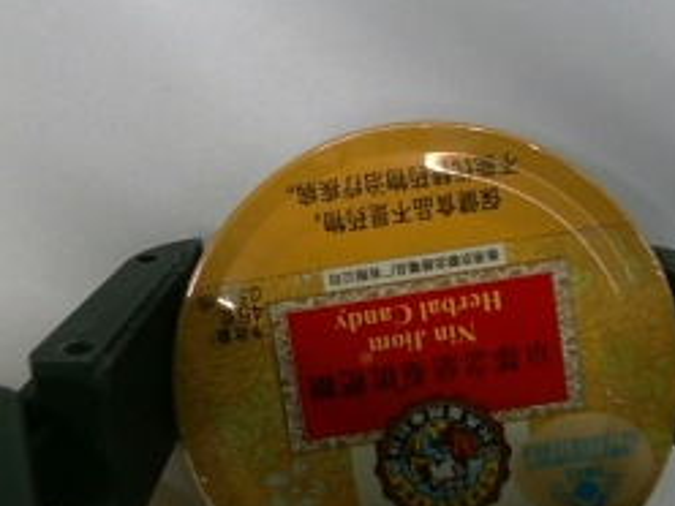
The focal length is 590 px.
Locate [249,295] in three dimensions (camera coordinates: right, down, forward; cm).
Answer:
(-1.1, 0.5, 7.5)

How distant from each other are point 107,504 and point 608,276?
6.6 centimetres

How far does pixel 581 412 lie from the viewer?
75mm

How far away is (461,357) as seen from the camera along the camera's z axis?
75mm

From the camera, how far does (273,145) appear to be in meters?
0.104

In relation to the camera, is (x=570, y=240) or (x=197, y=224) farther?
(x=197, y=224)

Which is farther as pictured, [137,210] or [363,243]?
[137,210]

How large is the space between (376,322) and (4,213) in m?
0.073

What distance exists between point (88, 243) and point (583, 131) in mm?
90

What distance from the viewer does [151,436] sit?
0.256 ft

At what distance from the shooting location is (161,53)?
103mm

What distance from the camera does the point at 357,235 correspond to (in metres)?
0.074

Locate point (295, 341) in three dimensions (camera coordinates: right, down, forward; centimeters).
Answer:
(-0.5, 1.1, 7.5)

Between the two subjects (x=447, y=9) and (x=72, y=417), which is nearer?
(x=72, y=417)

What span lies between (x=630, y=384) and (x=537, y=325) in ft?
0.047

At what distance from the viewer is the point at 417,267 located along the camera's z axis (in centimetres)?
7.4

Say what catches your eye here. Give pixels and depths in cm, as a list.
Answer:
- round yellow candy tin [428,355]: 7.5 cm

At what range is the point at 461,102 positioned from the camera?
0.103 m
